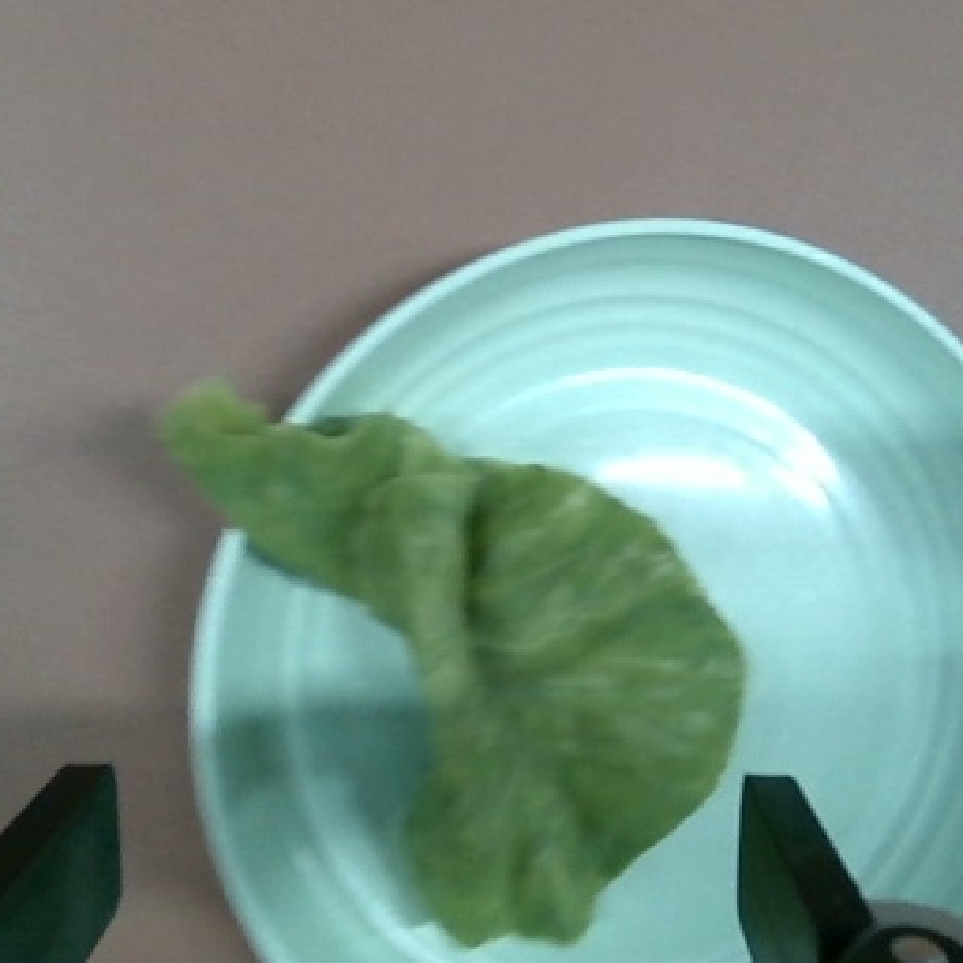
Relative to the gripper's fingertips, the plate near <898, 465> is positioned 102mm to the right, 46mm up and 81mm forward.
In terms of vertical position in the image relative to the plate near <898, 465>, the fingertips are further down.
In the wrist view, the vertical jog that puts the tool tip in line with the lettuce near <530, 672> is 4mm up.
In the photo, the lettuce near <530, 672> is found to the right of the gripper.
